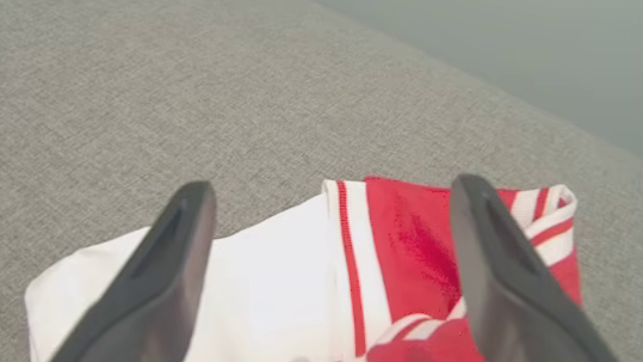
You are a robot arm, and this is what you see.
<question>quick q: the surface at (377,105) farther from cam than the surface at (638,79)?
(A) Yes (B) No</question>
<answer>B</answer>
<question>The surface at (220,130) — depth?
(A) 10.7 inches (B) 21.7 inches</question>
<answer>A</answer>
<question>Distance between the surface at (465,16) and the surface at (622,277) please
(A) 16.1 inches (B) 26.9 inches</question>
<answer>A</answer>
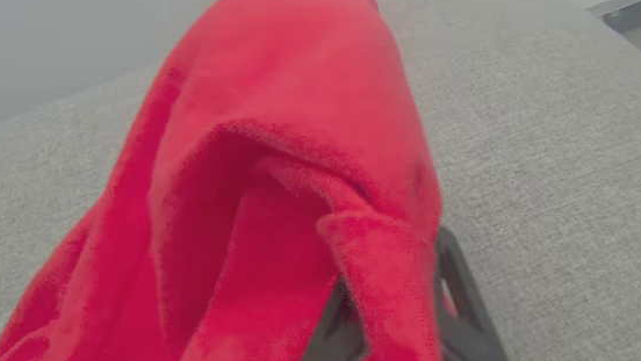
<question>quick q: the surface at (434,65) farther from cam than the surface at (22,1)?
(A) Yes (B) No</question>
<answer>B</answer>
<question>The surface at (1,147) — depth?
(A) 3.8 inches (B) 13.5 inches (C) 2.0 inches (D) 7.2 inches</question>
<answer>B</answer>
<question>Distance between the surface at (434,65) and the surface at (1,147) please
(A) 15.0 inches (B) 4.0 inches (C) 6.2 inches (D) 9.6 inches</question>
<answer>D</answer>
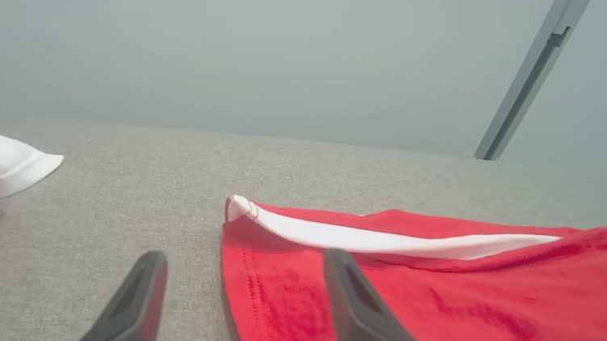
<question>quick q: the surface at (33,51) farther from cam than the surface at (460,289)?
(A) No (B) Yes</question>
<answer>B</answer>
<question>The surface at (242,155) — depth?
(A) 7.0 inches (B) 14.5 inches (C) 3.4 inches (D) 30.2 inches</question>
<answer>B</answer>
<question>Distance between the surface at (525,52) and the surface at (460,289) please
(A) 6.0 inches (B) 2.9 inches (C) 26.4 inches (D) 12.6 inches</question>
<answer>C</answer>
